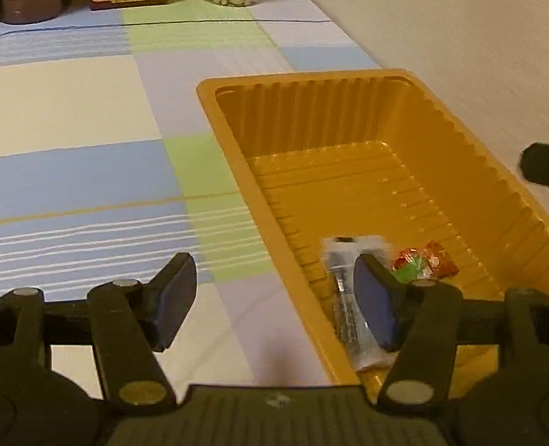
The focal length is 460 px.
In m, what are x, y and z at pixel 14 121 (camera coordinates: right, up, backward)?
(-0.234, 0.084, -0.357)

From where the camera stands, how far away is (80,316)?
0.09 meters

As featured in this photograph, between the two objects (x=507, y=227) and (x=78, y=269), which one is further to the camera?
(x=507, y=227)

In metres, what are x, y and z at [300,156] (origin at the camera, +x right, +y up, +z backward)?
(0.023, 0.057, -0.393)

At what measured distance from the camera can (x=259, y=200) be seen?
0.27 meters

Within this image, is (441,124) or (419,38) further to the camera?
(419,38)

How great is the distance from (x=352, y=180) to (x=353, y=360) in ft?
0.57

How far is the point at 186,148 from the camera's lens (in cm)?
37.6

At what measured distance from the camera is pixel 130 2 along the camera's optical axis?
514mm

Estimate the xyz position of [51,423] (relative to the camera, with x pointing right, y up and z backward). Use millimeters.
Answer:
(-31, -29, -55)

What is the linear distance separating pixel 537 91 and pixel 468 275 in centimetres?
17.9

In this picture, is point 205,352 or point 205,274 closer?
point 205,352

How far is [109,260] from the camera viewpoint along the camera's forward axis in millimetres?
293

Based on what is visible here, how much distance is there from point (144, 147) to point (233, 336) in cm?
18.1

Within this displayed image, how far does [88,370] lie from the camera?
24.0cm

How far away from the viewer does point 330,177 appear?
38.3 centimetres

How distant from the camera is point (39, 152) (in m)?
0.34

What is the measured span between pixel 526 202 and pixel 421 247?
91 mm

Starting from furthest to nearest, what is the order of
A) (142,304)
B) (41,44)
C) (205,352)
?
(41,44) → (205,352) → (142,304)

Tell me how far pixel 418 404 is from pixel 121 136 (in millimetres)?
356

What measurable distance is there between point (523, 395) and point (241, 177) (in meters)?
0.23

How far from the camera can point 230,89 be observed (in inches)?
13.15

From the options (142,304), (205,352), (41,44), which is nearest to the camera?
(142,304)
